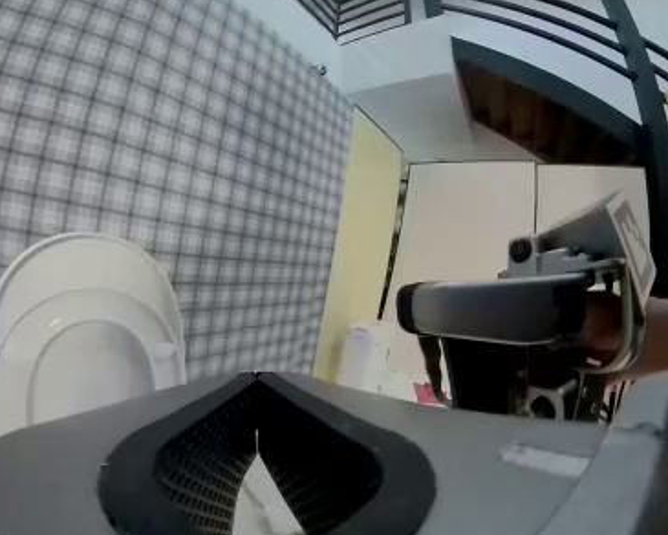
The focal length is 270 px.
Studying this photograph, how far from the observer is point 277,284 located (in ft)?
3.331

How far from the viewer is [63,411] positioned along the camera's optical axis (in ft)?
1.005

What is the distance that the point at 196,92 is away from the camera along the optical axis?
1.910 feet

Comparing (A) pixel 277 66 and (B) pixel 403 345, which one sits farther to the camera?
(B) pixel 403 345

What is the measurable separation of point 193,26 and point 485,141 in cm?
282.1

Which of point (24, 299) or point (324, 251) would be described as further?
point (324, 251)

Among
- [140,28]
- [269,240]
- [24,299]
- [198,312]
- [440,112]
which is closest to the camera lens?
[24,299]

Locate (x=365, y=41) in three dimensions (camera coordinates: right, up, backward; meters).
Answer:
(0.400, 1.965, -2.037)

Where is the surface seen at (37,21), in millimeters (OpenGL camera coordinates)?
(-600, 531, -218)

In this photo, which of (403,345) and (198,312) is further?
(403,345)

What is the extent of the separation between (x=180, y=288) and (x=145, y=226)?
202mm

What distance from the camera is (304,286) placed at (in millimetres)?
1165

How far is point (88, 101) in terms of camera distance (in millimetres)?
371

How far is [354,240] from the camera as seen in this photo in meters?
1.474

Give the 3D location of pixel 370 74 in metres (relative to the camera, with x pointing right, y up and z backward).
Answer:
(0.389, 1.572, -2.022)

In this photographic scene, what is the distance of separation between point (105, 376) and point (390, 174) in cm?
174.0

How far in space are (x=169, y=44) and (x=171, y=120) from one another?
215 mm

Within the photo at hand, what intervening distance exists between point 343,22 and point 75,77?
2.775 meters

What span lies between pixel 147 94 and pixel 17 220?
0.426 m

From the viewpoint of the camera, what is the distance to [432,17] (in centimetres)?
180.4

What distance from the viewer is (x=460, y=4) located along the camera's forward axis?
1.707 metres

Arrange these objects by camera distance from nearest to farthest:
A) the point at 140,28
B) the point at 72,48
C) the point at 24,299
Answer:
the point at 24,299
the point at 72,48
the point at 140,28

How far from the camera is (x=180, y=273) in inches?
26.08
